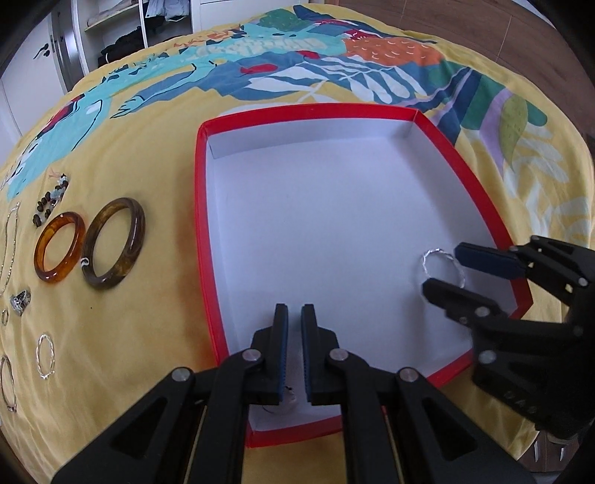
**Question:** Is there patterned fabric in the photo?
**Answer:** Yes, there is.

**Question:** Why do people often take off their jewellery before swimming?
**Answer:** They take it off so it doesn't slip off and get lost or get damaged by the water.

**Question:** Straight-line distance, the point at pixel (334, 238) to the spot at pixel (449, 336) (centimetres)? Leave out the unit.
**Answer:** 10.7

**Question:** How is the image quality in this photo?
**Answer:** The picture is a little soft and grainy, but the main objects are still easy to make out.

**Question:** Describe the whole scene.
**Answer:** A white box or tray with a red rim sits on a yellow cloth with a colourful leafy pattern. Bracelets, bangles and other jewellery lie on the cloth to the left, and black gripper arms reach in from the bottom and the right. The arm on the right is by a thin silvery loop at the side of the box.

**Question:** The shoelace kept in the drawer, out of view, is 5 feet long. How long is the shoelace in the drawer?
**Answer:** 5 feet

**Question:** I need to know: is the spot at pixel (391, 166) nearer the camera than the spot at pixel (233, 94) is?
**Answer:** yes

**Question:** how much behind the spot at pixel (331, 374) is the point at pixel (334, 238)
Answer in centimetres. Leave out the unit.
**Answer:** 7.9

